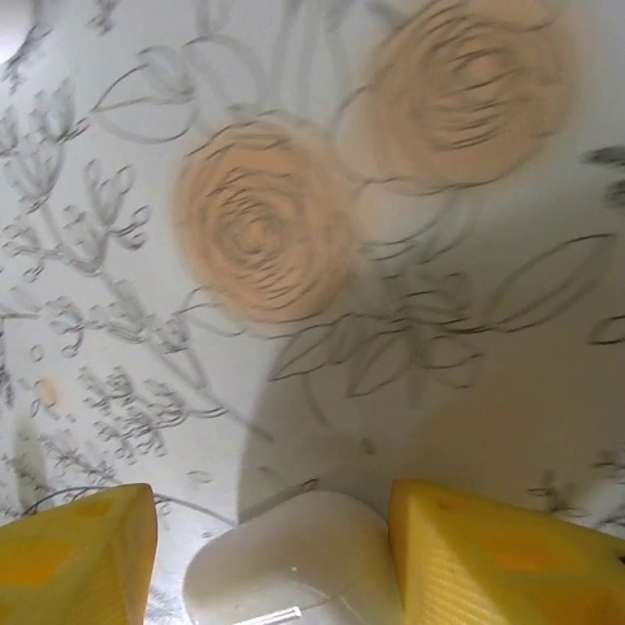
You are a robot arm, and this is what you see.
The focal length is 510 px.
Depth aside, aligning with the closed white charging case at [296, 573] needs a move of 0.4cm to the right and 1.0cm down.
